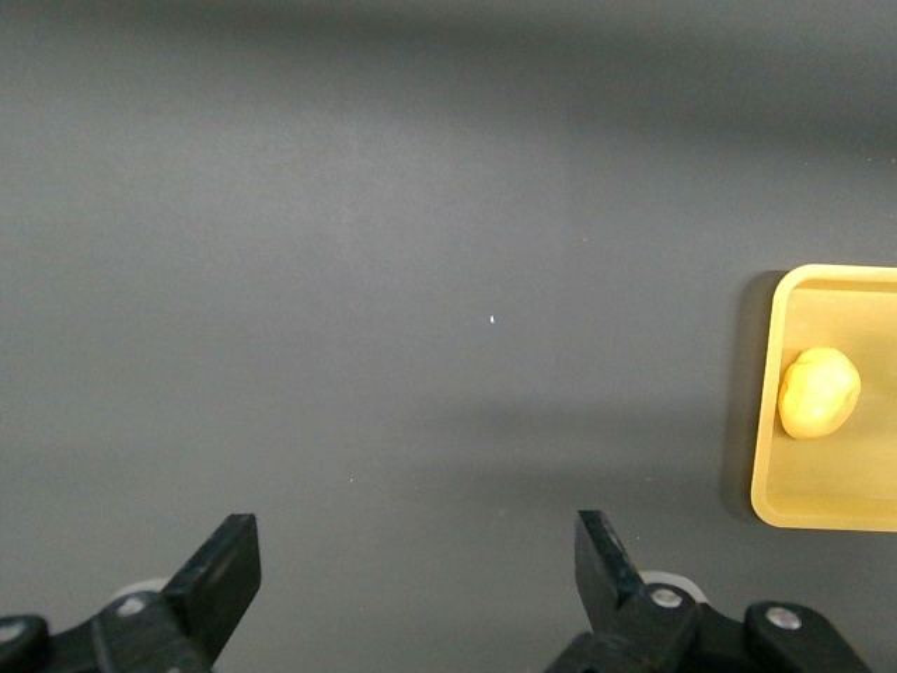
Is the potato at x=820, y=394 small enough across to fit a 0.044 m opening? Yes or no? No
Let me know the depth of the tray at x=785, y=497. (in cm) 55.9 cm
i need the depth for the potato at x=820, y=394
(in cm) 50.5 cm
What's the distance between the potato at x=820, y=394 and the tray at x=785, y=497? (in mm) 124 mm
